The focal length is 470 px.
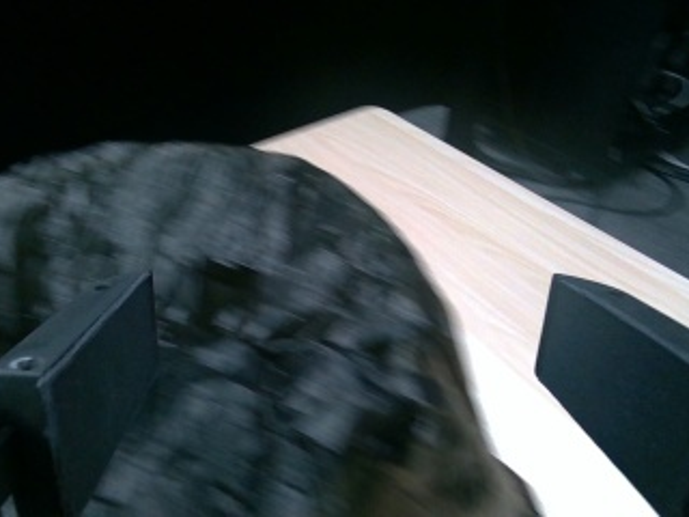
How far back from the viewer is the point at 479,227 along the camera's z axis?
0.498m

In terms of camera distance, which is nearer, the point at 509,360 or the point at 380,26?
the point at 509,360

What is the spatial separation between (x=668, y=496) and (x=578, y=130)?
175.1 centimetres

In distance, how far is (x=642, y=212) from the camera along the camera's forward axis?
1.672 m

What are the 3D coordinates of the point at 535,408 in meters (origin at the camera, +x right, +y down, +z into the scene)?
(0.136, 0.108, 0.349)

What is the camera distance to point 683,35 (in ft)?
5.338

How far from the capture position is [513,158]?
1738mm

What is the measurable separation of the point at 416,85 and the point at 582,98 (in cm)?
51.4

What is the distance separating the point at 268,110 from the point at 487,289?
1.030 m

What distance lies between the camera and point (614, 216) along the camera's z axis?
165.5 cm

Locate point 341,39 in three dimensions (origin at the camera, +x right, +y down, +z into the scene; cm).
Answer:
(-1.1, -61.8, 132.4)

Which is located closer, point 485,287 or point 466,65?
point 485,287

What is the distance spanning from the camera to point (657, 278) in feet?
1.463

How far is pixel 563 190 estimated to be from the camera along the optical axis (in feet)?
5.734

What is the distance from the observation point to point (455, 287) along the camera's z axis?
1.432 ft

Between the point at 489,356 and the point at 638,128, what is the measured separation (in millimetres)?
1712

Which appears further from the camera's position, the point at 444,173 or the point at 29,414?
the point at 444,173
